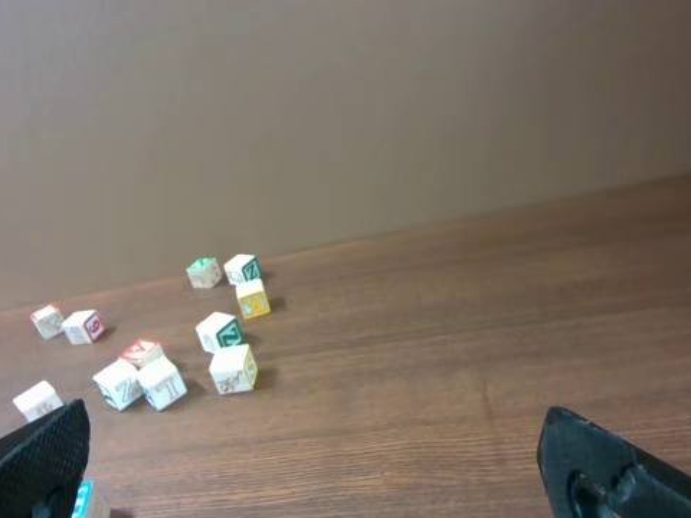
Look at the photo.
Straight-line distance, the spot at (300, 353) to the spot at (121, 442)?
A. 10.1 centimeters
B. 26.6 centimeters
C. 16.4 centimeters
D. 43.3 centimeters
C
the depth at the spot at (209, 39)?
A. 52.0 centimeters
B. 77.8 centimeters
A
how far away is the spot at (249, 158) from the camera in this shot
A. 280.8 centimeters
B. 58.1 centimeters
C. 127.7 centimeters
B
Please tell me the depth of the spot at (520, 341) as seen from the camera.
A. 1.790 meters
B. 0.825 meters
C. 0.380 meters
C
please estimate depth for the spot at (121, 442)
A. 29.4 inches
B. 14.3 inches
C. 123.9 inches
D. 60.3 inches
B
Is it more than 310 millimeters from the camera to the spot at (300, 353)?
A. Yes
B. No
A
